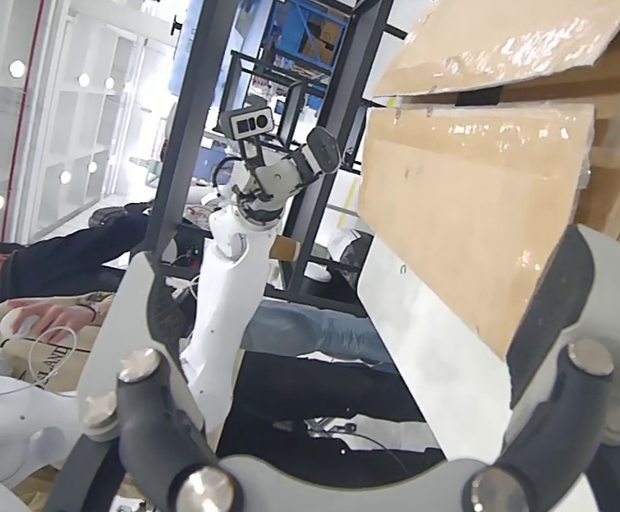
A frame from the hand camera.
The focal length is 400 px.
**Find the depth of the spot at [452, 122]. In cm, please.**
22.8

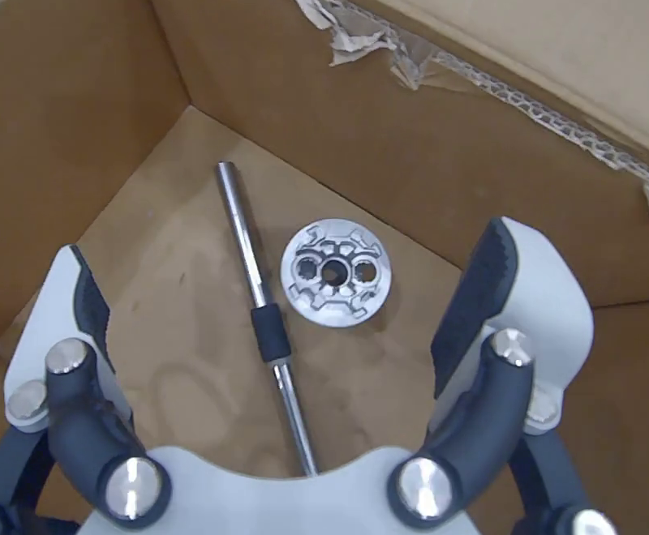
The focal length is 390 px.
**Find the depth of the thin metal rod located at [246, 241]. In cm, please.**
25.2

